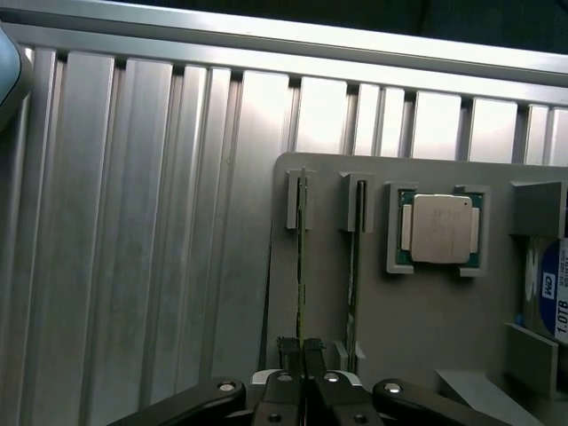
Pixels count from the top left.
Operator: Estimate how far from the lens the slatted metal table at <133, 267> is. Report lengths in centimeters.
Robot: 23.6cm
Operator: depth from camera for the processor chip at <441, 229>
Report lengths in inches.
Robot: 8.6in
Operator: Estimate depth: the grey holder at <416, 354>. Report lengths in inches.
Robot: 9.2in
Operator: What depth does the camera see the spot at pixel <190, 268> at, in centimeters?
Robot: 23.7cm
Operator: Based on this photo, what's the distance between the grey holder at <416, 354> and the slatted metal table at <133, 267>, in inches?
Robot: 7.9in
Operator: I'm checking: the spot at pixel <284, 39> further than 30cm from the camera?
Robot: no
